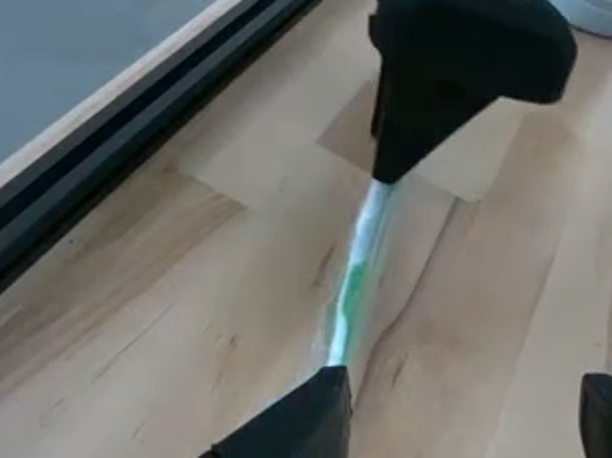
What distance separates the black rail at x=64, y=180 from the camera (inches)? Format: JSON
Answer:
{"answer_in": 10.5}
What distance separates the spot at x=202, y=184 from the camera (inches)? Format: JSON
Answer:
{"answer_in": 11.6}
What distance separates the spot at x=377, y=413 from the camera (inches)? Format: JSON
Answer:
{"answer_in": 9.4}
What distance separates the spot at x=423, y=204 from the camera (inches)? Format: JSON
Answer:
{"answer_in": 12.3}
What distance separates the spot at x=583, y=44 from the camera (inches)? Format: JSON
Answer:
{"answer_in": 17.1}
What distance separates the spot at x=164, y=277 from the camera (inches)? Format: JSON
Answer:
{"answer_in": 10.3}
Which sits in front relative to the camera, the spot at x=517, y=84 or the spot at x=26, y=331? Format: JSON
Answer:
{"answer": "spot at x=517, y=84"}
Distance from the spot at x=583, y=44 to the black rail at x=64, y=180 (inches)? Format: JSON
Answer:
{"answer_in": 13.7}
